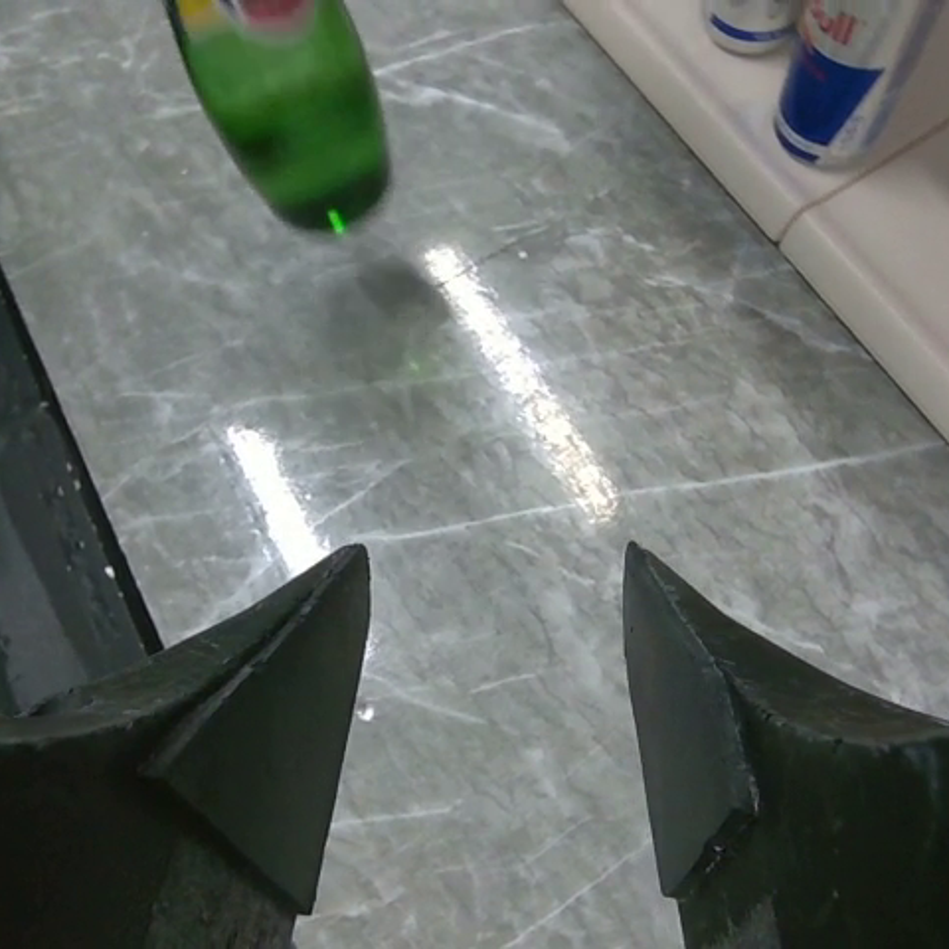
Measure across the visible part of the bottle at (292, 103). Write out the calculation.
Physical span ~ 6.1 cm
Edges: (219, 128), (371, 77)
Span in pixels = sqrt((371 - 219)**2 + (128 - 77)**2) = 160 px
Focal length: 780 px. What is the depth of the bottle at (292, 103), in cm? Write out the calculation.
Distance from the camera = focal length * physical span / span in pixels = 780 * 6.1 / 160 = 29.7 cm
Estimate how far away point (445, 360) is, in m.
0.403
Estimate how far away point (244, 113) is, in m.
0.284
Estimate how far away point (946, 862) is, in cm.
4.1
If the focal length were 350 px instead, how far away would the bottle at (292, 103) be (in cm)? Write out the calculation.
Distance from the camera = focal length * physical span / span in pixels = 350 * 6.1 / 160 = 13.3 cm
